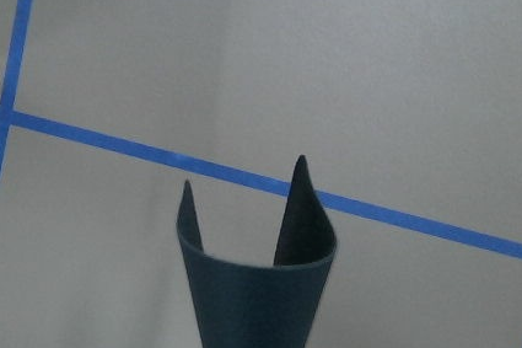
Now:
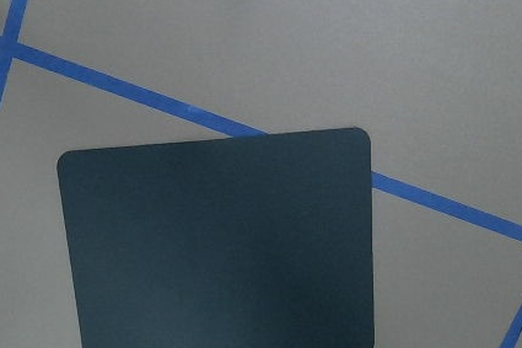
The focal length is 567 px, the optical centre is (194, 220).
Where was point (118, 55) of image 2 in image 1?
[106, 114]
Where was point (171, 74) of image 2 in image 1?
[157, 126]
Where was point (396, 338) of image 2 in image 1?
out of view
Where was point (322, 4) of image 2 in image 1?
[294, 48]
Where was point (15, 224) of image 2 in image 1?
[22, 280]
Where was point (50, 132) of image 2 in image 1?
[49, 190]
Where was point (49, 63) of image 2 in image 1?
[44, 127]
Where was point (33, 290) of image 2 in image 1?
[44, 343]
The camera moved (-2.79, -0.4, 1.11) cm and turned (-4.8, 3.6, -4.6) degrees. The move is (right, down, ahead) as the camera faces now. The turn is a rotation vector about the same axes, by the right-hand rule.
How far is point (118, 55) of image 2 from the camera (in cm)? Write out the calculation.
Same point in image 1: (106, 114)
Lens distortion: small
With the camera's turn undone = (106, 114) rotated by (4.8, -3.6, 4.6) degrees = (78, 54)
Disparity in x = 78 - 118 = -40 px
Pixels from centre = 78 - 194 = -116 px
Depth = (focal length × move right - pixels from centre × move ahead) / disparity = (567 × (-2.79) - (-116) × 1.11) / (-40) = (-1581.93 - (-128.76)) / (-40) = -1453.17 / (-40) = 36.3 cm
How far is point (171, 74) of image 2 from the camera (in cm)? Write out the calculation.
Same point in image 1: (157, 126)
Lens distortion: small
With the camera's turn undone = (157, 126) rotated by (4.8, -3.6, 4.6) degrees = (130, 72)
Disparity in x = 130 - 171 = -41 px
Pixels from centre = 130 - 194 = -64 px
Depth = (focal length × move right - pixels from centre × move ahead) / disparity = (567 × (-2.79) - (-64) × 1.11) / (-41) = (-1581.93 - (-71.04)) / (-41) = -1510.89 / (-41) = 36.9 cm
